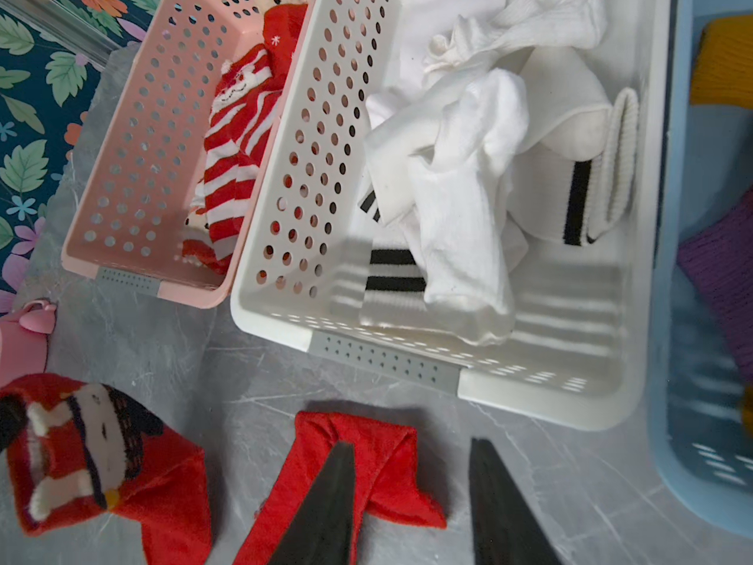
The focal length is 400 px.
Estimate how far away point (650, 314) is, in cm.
14.1
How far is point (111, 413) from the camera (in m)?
0.228
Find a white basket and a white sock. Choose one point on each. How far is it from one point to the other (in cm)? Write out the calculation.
White basket: at (576, 280), depth: about 23.0 cm
White sock: at (556, 15), depth: about 24.4 cm
Difference in the image plane: about 15.1 cm
Depth difference = 24.4 - 23.0 = 1.4 cm
Straight-line distance = sqrt(difference in the image plane^2 + depth difference^2) = sqrt(15.1^2 + 1.4^2) = 15.2 cm
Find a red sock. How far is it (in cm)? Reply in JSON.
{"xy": [96, 457], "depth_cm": 21.0}
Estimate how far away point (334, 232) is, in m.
0.299
